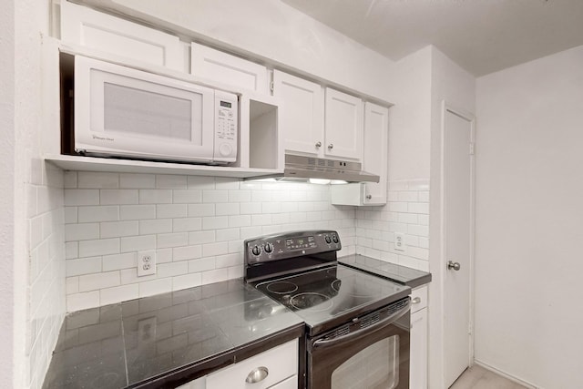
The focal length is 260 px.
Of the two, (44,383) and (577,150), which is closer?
(44,383)

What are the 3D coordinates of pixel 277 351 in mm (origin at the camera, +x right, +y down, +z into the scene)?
(-54, 597, 993)

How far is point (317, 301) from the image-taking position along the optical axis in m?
1.28

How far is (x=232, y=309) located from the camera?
3.83ft

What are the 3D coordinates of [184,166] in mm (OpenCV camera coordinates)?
(-401, -106, 976)

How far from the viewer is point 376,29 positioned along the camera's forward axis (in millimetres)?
1627

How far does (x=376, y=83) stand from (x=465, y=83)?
2.76ft

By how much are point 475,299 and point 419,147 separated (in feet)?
4.88

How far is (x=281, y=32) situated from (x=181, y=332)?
4.97 ft

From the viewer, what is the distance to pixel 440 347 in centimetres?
186

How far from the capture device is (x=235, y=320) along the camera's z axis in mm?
1070

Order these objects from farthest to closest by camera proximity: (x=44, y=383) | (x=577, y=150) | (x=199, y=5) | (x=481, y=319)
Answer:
(x=481, y=319), (x=577, y=150), (x=199, y=5), (x=44, y=383)

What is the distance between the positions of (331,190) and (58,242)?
1622 mm

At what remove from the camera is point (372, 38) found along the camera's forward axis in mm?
1733

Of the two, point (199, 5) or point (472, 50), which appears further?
point (472, 50)

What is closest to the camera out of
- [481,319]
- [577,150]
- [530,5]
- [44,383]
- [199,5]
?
[44,383]

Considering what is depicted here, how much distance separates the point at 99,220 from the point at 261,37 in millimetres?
1172

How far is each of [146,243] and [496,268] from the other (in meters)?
2.57

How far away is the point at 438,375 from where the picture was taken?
1843mm

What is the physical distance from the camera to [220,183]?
58.7 inches

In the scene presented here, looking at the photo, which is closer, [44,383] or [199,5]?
[44,383]

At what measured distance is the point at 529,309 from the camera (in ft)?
6.48

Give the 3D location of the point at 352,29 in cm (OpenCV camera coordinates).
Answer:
(38, -104, 164)
